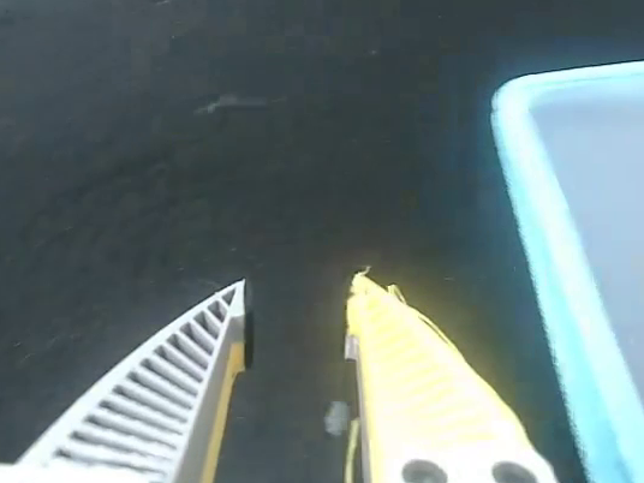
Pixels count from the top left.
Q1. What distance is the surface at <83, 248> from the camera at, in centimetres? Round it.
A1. 26

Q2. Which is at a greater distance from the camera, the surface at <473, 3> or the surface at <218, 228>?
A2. surface at <473, 3>

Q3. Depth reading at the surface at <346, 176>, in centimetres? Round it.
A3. 27

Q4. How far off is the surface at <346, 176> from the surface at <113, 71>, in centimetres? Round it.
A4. 17

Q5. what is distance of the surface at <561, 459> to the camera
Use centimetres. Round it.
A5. 18

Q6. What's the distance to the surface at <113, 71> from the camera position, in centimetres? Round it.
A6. 34

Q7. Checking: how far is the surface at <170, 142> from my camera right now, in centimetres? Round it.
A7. 30

